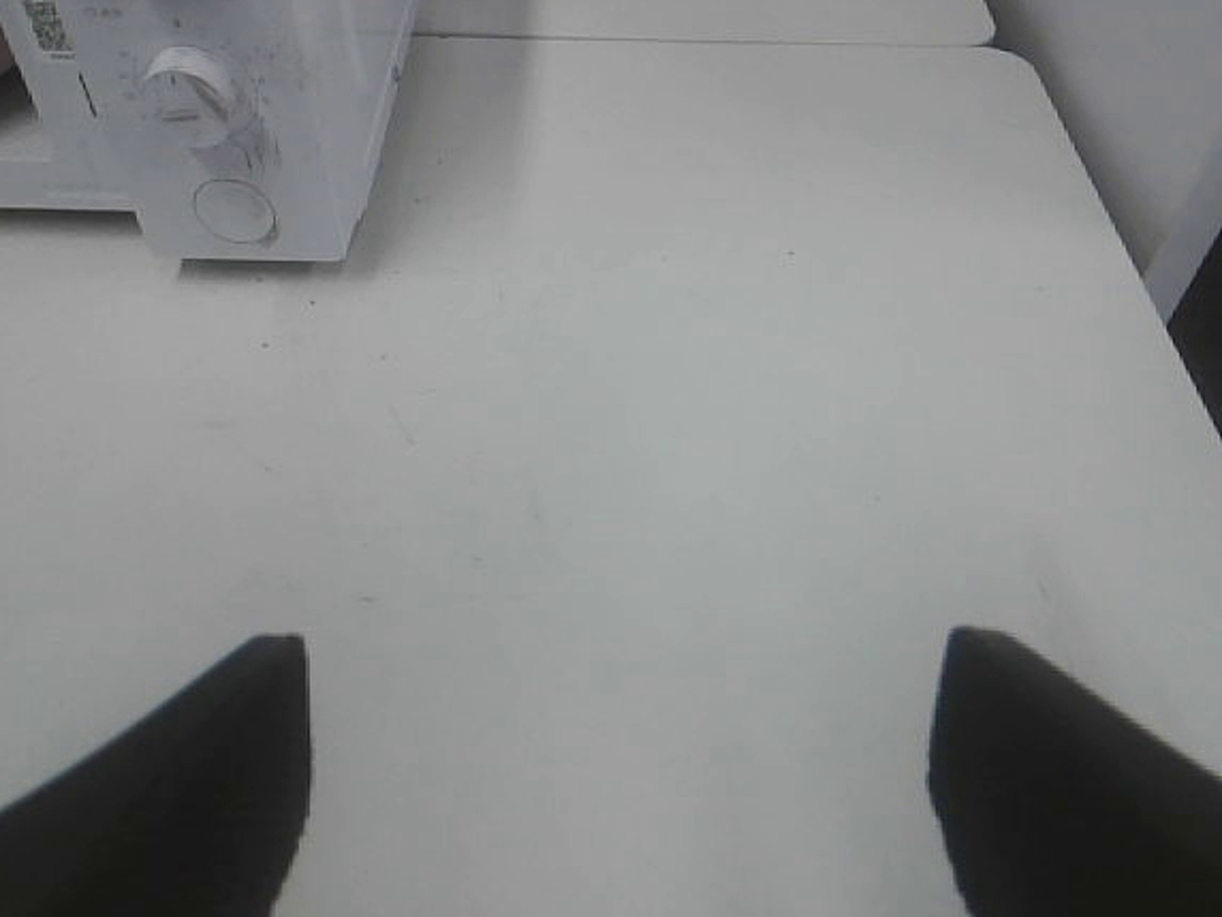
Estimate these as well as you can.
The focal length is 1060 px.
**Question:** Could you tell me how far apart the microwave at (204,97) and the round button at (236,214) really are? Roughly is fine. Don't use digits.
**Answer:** Seven centimetres

